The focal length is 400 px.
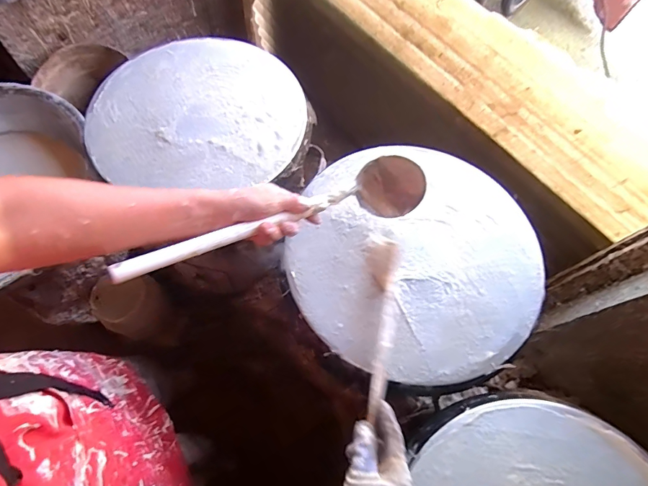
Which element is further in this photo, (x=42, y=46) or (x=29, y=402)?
(x=42, y=46)

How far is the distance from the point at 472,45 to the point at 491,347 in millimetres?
825

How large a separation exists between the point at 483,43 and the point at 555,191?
416 millimetres

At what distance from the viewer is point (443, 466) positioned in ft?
1.612

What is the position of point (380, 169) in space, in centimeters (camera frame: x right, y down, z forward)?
(7.6, -10.1, 56.2)

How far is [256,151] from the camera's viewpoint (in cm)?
67.2

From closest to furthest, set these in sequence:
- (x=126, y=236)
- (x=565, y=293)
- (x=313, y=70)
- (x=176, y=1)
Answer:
(x=126, y=236) < (x=565, y=293) < (x=176, y=1) < (x=313, y=70)

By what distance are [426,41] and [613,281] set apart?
2.552ft

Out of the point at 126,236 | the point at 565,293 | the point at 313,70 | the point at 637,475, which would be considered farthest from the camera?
the point at 313,70

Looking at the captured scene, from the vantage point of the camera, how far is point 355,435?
0.459m

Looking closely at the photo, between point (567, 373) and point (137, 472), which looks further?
point (567, 373)

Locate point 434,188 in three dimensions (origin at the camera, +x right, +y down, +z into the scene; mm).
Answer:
(175, -87, 665)

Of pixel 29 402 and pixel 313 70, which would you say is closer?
pixel 29 402

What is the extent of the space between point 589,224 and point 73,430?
115.5cm

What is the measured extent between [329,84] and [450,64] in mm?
647

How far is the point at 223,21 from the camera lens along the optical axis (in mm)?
1631

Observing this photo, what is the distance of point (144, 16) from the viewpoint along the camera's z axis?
141.7 cm

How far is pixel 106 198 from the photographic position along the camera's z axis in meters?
0.367

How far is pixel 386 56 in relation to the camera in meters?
1.412

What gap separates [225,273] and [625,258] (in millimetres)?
821

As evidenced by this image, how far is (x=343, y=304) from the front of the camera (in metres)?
0.575

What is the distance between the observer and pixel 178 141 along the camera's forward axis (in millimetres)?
668

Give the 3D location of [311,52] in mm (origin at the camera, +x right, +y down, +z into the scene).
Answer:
(-56, -776, 1650)
